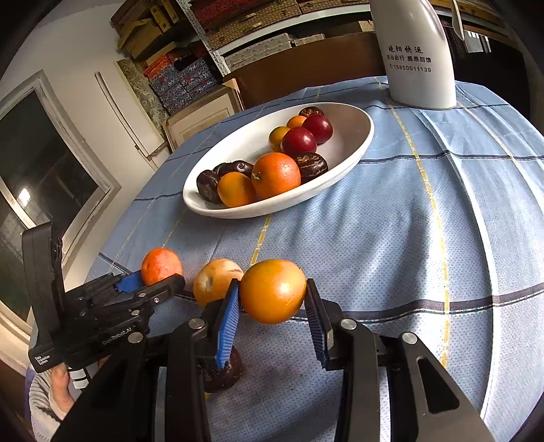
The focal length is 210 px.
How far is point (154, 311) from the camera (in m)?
0.189
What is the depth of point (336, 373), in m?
0.099
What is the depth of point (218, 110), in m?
1.074
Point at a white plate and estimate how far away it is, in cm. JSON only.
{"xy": [348, 143], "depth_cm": 22.0}
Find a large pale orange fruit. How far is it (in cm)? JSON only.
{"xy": [272, 287], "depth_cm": 10.2}
